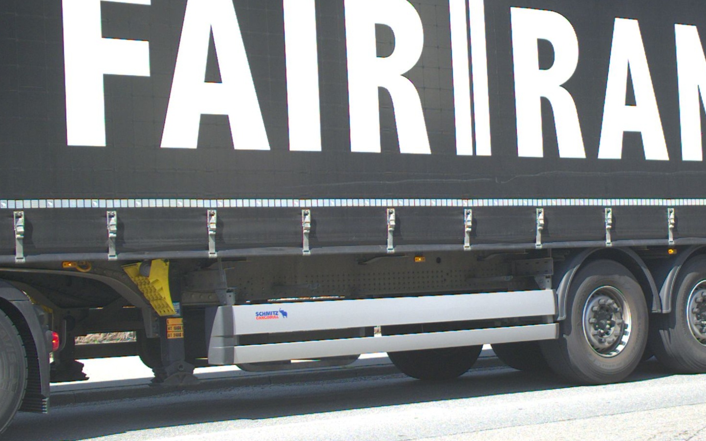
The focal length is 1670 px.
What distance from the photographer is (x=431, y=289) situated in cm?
1333

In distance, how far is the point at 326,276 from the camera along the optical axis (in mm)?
12646

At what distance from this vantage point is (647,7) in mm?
14050

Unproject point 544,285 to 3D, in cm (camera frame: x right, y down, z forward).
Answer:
(157, 53, 1371)

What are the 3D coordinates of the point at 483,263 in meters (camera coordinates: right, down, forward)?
(1.07, 0.35, 13.70)

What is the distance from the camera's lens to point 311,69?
11998 millimetres

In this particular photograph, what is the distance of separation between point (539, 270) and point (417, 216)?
1575mm

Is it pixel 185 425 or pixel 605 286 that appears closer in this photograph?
pixel 185 425

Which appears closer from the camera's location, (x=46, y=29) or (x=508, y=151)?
(x=46, y=29)

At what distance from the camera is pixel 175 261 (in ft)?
36.4

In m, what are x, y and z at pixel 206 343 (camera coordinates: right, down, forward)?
(-1.15, 0.96, 13.16)

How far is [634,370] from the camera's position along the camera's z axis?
1400 cm

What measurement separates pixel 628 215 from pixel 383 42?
290cm

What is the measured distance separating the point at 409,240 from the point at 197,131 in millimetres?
1922

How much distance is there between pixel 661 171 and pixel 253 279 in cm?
399

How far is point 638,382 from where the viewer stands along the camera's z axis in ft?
47.3

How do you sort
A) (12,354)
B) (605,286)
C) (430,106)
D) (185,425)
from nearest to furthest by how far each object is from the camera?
(12,354) < (185,425) < (430,106) < (605,286)

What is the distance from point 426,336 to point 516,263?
1.74 meters

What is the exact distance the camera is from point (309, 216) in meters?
11.8

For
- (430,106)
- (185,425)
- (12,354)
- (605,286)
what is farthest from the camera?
(605,286)

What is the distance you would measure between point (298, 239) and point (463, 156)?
5.74ft

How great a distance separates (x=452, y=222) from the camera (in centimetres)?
1279
